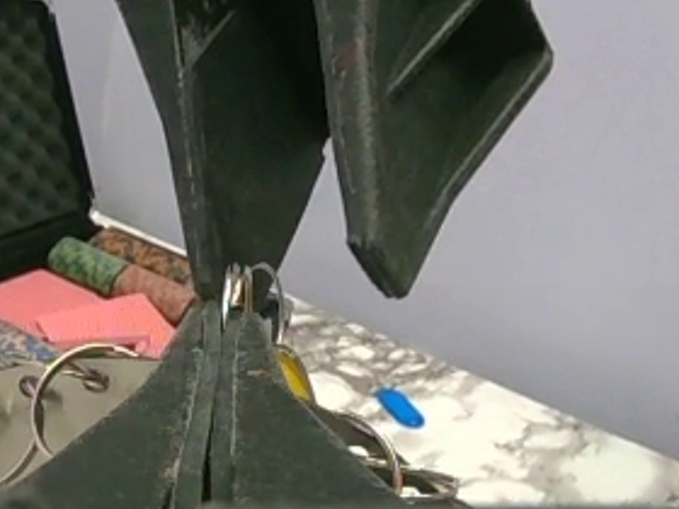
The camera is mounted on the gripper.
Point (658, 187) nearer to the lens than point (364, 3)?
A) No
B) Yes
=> A
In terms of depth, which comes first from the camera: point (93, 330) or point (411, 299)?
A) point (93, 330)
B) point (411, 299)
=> A
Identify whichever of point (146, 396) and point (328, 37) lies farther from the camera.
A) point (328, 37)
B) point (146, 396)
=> A
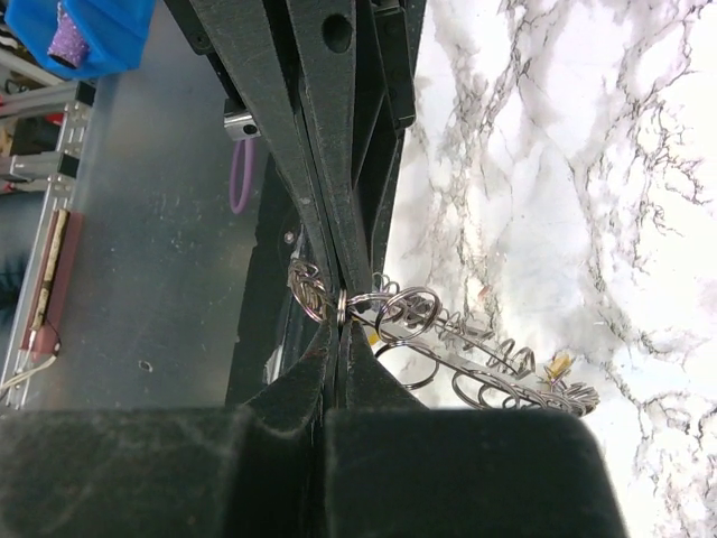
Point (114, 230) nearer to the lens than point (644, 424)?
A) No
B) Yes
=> A
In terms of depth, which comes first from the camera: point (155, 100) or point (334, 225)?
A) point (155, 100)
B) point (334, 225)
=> B
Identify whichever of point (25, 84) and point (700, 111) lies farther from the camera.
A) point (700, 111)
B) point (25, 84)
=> B
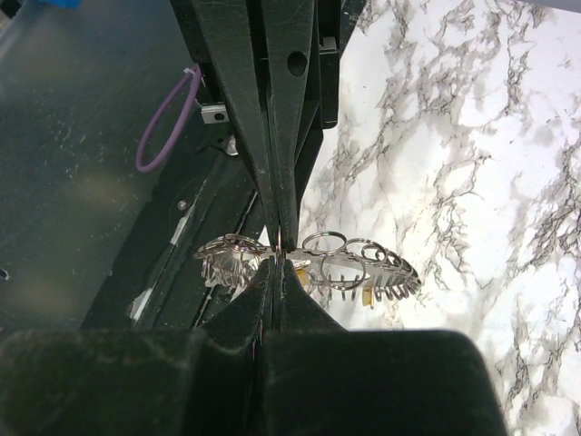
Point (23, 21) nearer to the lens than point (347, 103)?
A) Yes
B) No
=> B
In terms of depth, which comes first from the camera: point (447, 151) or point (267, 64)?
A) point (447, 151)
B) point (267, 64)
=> B
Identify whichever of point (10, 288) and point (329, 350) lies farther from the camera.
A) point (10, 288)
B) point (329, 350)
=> A
